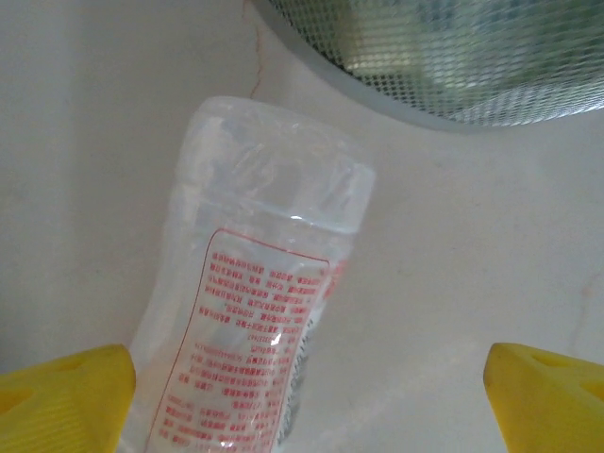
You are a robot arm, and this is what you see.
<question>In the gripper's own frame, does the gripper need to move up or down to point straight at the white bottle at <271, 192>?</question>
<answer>up</answer>
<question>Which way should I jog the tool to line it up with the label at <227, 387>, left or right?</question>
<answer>left</answer>
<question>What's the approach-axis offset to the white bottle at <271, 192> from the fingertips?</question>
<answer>1.3 cm</answer>
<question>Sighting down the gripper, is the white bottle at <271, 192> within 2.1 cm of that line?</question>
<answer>no</answer>
